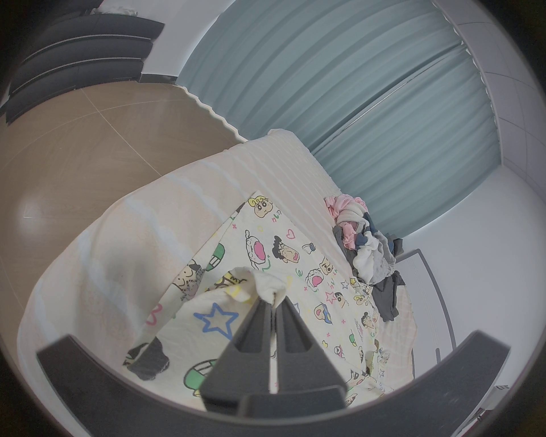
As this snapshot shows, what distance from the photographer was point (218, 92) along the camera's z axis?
1138mm

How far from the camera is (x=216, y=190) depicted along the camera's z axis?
0.219m

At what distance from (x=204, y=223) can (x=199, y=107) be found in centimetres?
164.1

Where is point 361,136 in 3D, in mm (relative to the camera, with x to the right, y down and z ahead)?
(814, -745, 1112)

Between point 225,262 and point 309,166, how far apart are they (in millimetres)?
761

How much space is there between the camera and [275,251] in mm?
239

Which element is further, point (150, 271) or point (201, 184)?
point (201, 184)

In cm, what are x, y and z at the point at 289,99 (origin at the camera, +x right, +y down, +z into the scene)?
(14.9, -105.5, 108.8)

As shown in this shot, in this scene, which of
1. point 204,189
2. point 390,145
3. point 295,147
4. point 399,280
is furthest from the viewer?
point 390,145

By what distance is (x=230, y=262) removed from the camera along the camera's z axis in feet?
0.552

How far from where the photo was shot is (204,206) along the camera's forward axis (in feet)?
0.617

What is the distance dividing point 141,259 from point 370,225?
644 mm

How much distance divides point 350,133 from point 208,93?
144.6 cm

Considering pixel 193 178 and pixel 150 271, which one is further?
pixel 193 178

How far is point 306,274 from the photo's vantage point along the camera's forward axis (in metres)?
0.264

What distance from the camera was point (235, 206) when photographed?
23.0 centimetres

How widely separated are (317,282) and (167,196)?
0.292 metres

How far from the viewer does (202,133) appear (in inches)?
38.77

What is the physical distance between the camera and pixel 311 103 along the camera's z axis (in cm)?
106.3

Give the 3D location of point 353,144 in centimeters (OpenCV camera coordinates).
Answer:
(75.7, -68.5, 117.4)

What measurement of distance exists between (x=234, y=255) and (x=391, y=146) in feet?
5.405

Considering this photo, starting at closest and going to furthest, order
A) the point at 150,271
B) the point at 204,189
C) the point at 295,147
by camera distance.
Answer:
the point at 150,271 → the point at 204,189 → the point at 295,147

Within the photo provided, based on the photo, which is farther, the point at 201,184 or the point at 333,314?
the point at 333,314
